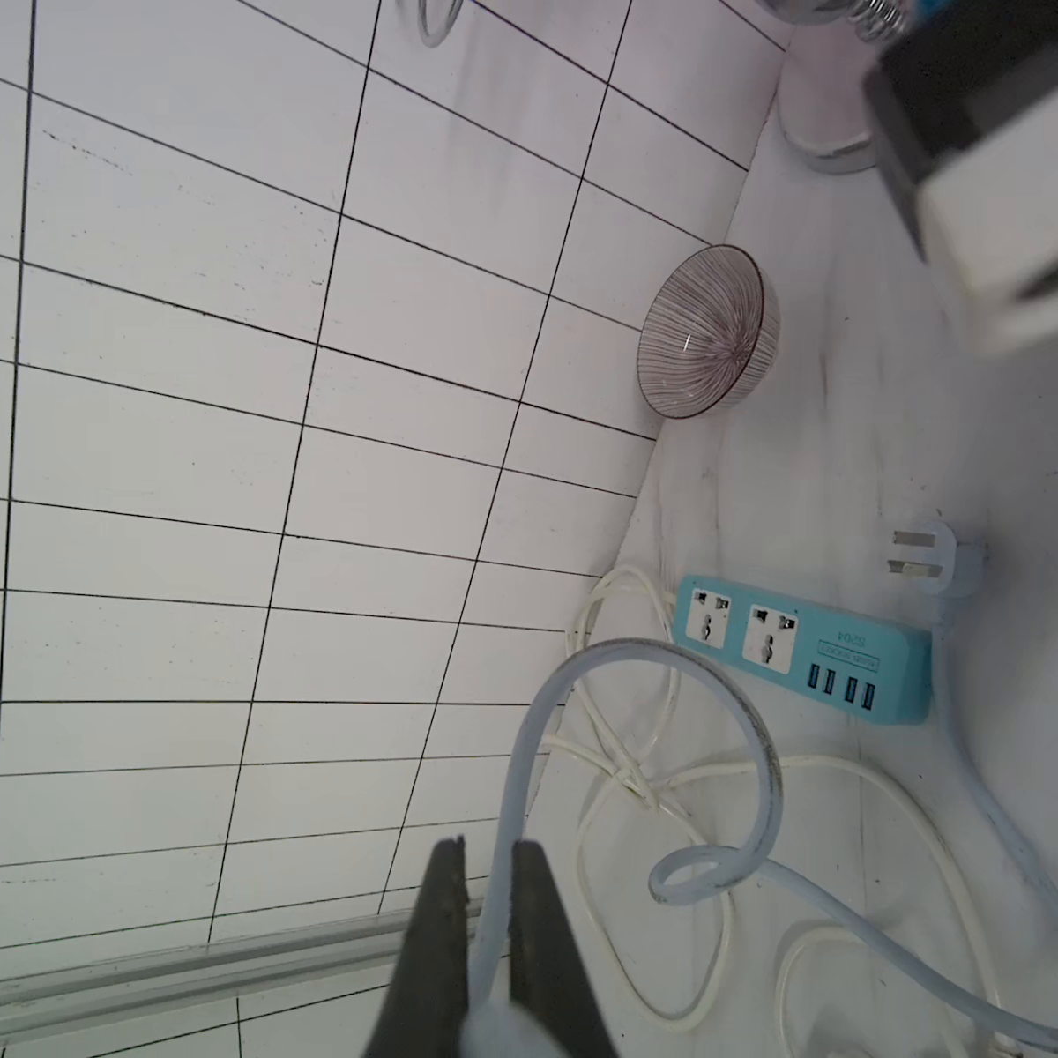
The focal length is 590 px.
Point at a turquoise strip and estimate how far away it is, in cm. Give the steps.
Location: (805, 661)
Edge pixels: (794, 689), (815, 604)
Size in the image = √((815 − 794)² + (689 − 604)²) = 88 px
Physical size ≈ 4.7 cm
Distance = focal length × physical size ÷ size in the image = 590 × 4.7 ÷ 88 = 31.5 cm
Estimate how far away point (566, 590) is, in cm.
55.7
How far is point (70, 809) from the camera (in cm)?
44.3
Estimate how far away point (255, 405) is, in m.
0.392
